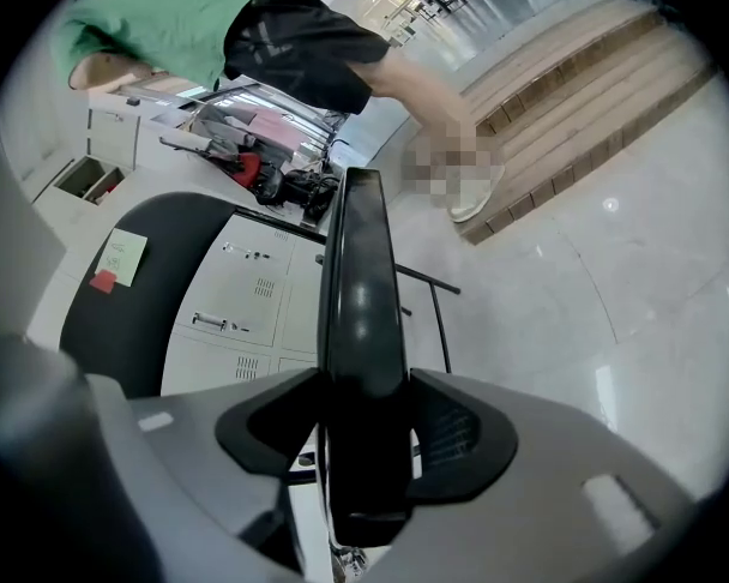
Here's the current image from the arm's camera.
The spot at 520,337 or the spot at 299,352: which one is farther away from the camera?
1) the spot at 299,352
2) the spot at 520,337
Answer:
1)
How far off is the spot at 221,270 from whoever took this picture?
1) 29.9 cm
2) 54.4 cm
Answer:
2)
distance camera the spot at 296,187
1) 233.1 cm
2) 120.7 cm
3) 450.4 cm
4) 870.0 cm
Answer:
2)
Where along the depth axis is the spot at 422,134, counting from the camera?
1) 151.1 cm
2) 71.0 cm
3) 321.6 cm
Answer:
2)
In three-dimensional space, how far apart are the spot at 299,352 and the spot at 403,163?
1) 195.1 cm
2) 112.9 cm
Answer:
2)
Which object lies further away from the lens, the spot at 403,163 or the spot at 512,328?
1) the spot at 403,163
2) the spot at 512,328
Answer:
1)
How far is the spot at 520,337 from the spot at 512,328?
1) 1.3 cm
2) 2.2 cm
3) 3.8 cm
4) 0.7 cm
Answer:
3)
